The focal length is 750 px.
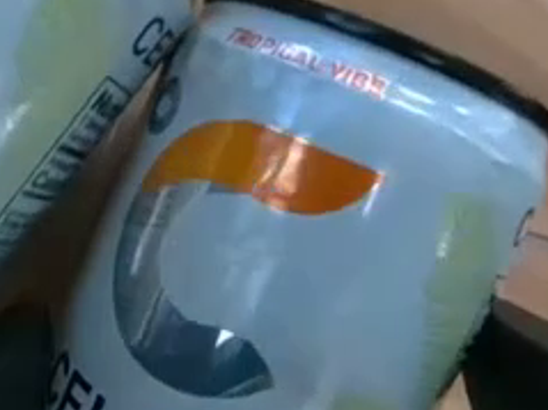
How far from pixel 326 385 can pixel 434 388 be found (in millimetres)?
15

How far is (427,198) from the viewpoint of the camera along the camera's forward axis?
81mm

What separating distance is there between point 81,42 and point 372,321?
0.044 metres

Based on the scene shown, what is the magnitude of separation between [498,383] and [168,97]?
0.055 meters

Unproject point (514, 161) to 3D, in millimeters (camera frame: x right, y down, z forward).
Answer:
(26, -5, 86)

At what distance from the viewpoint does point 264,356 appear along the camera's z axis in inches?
3.13

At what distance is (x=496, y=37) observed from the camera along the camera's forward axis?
0.464ft

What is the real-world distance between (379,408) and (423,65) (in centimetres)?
3.8

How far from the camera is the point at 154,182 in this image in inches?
3.31

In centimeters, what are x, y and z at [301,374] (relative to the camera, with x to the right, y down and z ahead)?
(0.3, 1.8, 8.0)

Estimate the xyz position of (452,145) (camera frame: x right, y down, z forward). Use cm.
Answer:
(1.9, -0.6, 8.1)

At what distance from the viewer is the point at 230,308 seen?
79 millimetres

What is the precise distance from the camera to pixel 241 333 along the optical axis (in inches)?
3.12

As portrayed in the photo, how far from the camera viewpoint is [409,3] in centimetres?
13.6

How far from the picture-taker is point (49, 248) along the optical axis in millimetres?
118

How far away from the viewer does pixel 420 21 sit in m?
0.137
